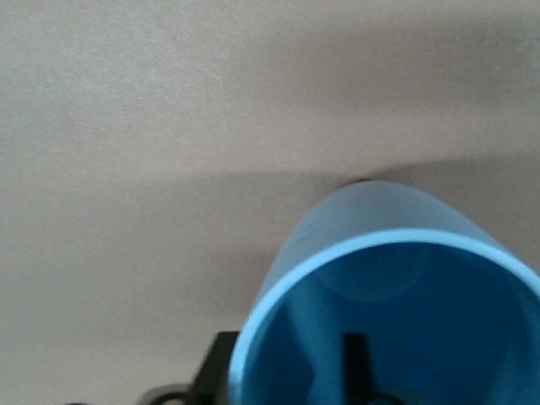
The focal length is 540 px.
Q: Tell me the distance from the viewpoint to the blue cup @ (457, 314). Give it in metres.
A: That's 0.182 m.
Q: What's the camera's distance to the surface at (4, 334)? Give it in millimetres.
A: About 243 mm from the camera.
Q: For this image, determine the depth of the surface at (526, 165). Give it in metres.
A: Its depth is about 0.204 m.
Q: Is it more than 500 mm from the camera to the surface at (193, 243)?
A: No.
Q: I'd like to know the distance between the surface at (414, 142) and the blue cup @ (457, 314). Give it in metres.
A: 0.067 m or so.
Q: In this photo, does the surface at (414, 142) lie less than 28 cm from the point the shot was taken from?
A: Yes.
